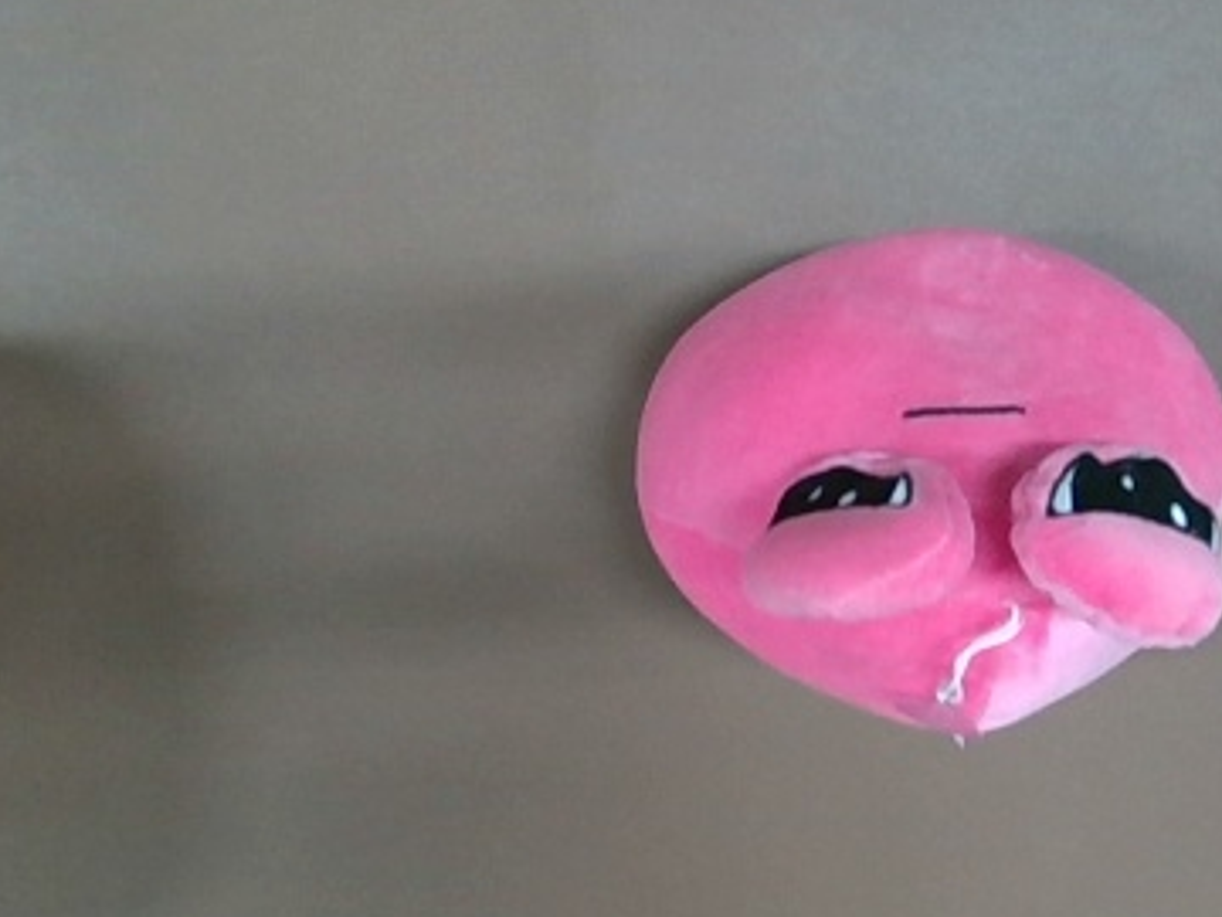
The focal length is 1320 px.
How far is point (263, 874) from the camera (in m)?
0.54
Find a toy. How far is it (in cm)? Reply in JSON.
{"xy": [938, 466], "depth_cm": 34.7}
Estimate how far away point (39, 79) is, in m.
0.47
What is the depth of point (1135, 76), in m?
0.46
